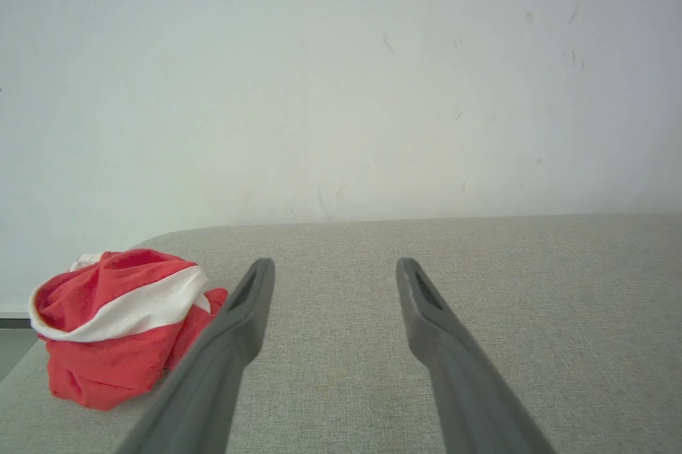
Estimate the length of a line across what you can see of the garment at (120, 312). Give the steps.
Physical size ≈ 13.0 cm
Endpoints: (49, 382), (177, 257)
Size in pixels = √((177 − 49)² + (382 − 257)²) = 179 px
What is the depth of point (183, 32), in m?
0.431
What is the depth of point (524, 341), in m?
0.254
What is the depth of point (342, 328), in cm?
28.7
